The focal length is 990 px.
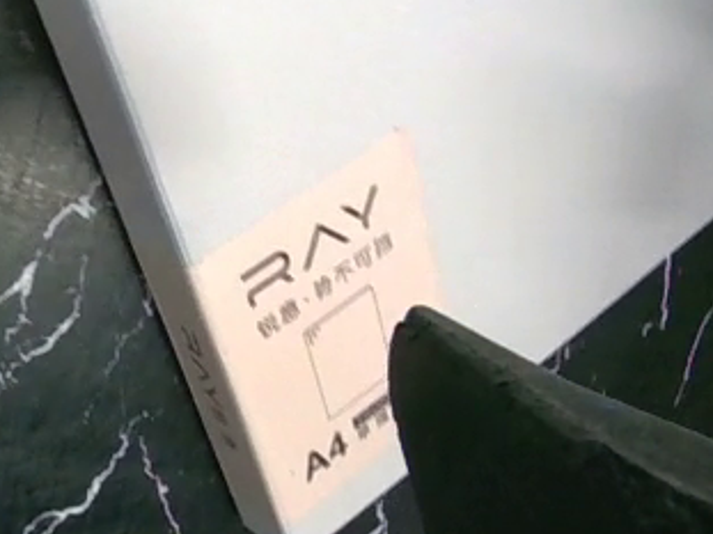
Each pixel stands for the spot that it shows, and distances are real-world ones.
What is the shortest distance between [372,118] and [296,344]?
0.052 metres

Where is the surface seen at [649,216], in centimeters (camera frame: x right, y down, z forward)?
(7.9, -1.5, 30.3)

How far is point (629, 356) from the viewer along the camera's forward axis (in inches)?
13.70

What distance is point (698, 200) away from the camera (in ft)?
1.041

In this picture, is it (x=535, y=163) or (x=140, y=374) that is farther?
(x=535, y=163)

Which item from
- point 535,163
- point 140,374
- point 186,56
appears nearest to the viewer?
point 186,56

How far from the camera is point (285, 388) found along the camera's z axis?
0.224 m

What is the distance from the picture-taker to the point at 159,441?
9.28 inches

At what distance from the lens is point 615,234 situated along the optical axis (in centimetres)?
29.4

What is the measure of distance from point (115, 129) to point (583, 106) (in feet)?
0.439

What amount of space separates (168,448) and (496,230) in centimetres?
9.6

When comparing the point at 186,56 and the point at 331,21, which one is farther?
the point at 331,21

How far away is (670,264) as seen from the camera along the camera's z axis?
342 millimetres

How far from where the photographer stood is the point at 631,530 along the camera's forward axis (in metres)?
0.092

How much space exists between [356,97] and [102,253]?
0.063 m

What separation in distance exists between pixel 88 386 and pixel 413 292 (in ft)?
0.259

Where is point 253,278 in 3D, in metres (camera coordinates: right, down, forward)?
(-0.022, 0.002, 0.207)

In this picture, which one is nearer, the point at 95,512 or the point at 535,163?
the point at 95,512

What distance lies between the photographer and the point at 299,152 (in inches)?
8.05

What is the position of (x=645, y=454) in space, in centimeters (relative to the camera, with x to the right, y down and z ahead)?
(2.5, 1.7, 9.9)

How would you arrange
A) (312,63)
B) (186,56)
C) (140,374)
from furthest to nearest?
(140,374) → (312,63) → (186,56)

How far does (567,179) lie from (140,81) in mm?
134

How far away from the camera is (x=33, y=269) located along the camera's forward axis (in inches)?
7.67
